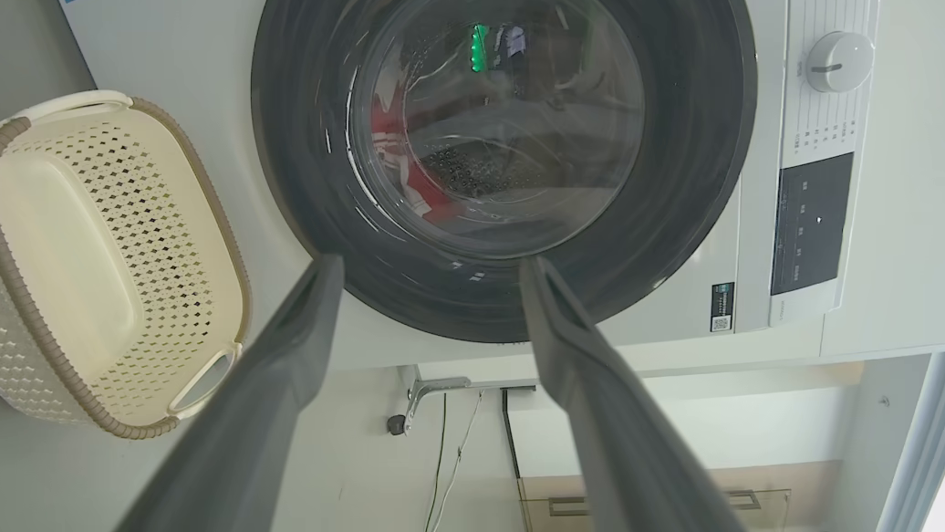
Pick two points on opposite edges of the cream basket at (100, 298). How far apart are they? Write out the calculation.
Real size ≈ 28.6 cm
Endpoints: (6, 121), (170, 429)
Apparent size = sqrt((170 - 6)^2 + (429 - 121)^2) = 349 px
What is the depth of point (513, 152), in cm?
51.6
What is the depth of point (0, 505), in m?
0.374
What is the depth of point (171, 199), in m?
0.489
